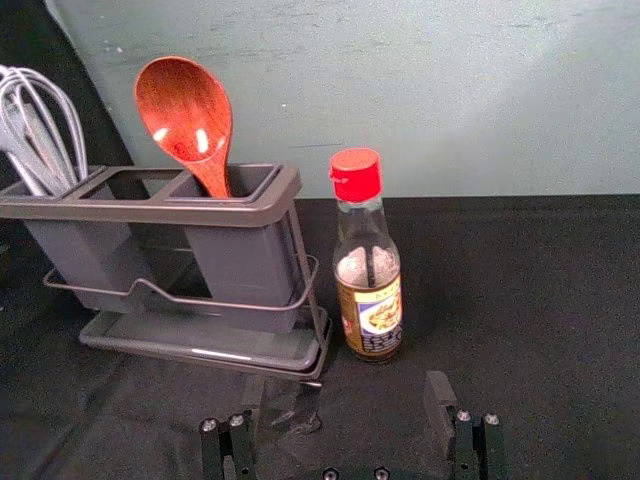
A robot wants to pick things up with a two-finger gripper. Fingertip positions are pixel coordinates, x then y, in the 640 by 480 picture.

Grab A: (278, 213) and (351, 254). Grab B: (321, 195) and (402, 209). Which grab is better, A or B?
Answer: B

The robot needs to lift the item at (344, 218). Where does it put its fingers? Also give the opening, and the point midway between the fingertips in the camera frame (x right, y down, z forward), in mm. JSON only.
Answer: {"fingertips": [[318, 211], [400, 202]], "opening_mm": 51, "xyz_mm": [24, -21, 244]}

